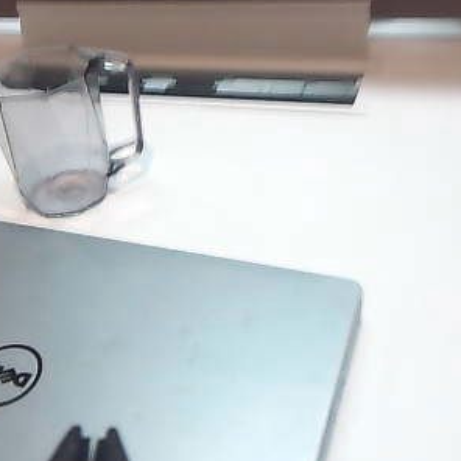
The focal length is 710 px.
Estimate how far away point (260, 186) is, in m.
0.51
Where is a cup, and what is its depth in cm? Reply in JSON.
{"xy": [39, 97], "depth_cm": 45.1}
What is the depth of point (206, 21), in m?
0.69
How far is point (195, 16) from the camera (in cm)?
69.2
